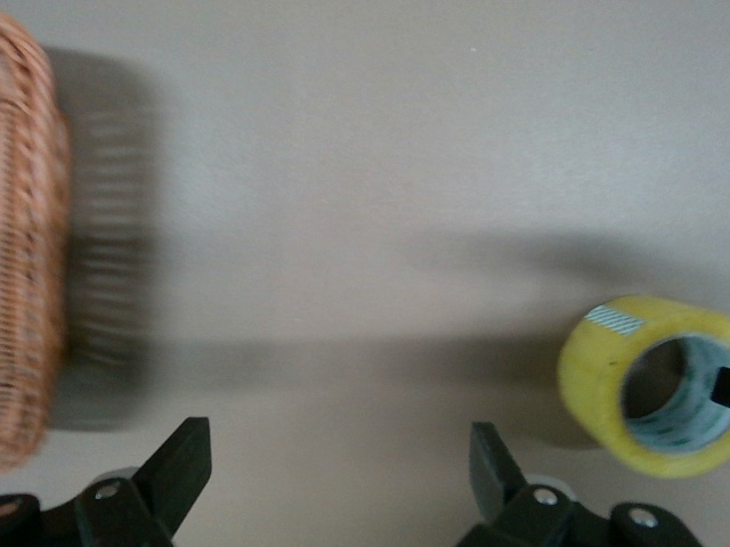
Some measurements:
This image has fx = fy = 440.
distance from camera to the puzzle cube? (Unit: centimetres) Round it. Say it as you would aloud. Not found
What's the camera depth reading for the tape? (Unit: centimetres) Round it. Say it as you would aloud. Thirty-two centimetres
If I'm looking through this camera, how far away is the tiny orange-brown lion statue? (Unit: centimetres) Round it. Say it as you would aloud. Not in this picture
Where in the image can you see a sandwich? Not in frame
